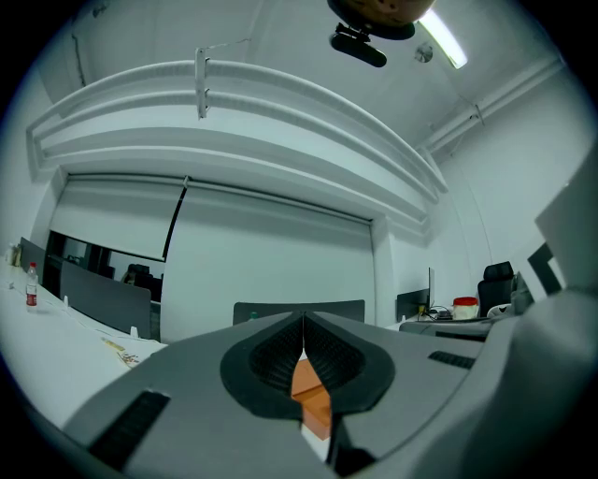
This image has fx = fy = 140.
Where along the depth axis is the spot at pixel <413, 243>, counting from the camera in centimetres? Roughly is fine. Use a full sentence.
In camera coordinates, the spot at pixel <413, 243> has a depth of 149 cm.
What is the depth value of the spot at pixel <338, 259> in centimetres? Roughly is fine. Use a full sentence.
In this image, the depth of the spot at pixel <338, 259> is roughly 121 cm.
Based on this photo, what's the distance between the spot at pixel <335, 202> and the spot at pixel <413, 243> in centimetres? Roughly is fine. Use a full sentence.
Measured point to point, the spot at pixel <335, 202> and the spot at pixel <413, 243> are 119 cm apart.
